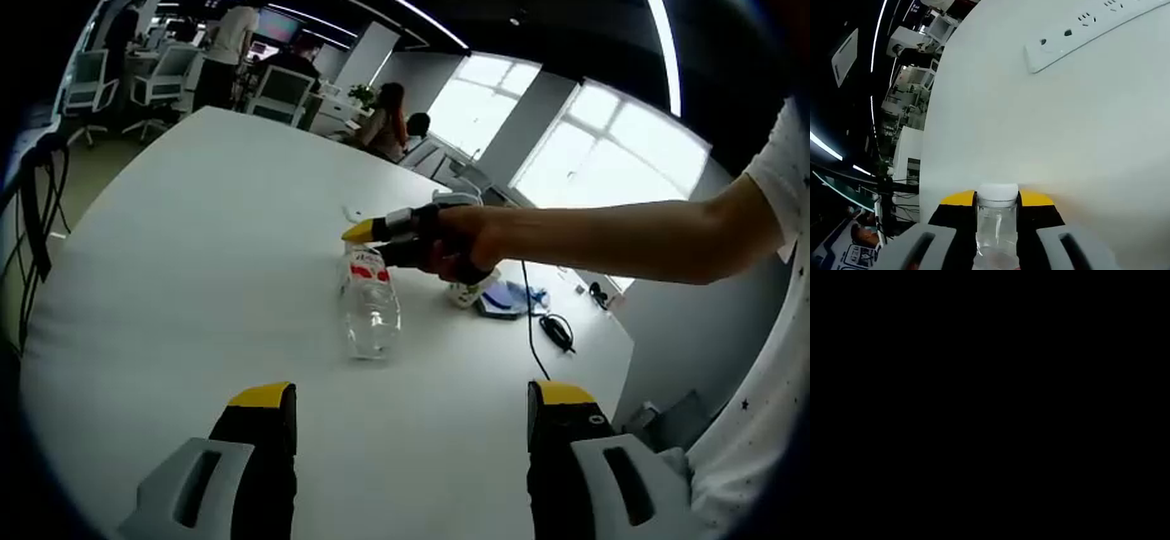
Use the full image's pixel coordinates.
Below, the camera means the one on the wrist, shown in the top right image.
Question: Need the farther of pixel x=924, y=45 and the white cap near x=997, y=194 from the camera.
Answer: Pixel x=924, y=45 is farther.

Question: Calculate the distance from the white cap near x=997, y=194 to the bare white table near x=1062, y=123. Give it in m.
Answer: Best guess: 0.081 m.

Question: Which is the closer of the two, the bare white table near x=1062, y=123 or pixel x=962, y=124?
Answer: I'd say the bare white table near x=1062, y=123.

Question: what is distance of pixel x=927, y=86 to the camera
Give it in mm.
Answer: About 2706 mm.

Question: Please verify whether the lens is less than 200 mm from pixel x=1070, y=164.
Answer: yep

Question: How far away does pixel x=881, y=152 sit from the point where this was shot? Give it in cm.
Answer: I'd estimate 417.8 cm.

